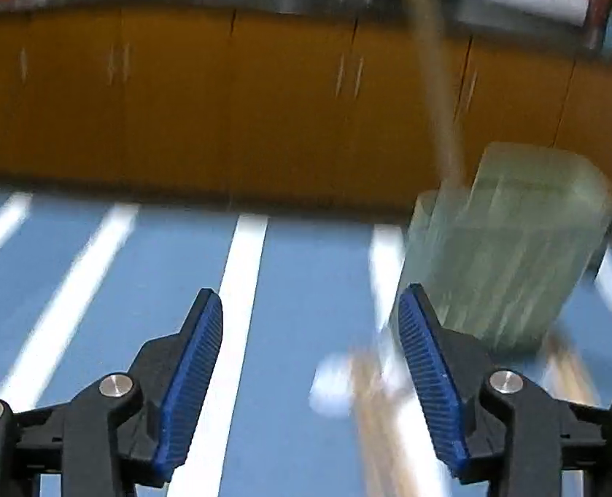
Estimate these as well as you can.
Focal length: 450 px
Query: Tell me how far into the scene point <278, 454> sits, measured from the camera.
[a] 10 cm [b] 16 cm [c] 6 cm [d] 27 cm
Result: d
Query: What's the depth to point <32, 128>?
[a] 69 cm [b] 146 cm
Result: b
Query: Nearer to camera: point <4, 132>, or point <3, 380>?
[a] point <3, 380> [b] point <4, 132>
Result: a
Query: Depth reading at point <7, 173>?
[a] 305 cm [b] 42 cm [c] 81 cm [d] 157 cm
Result: d
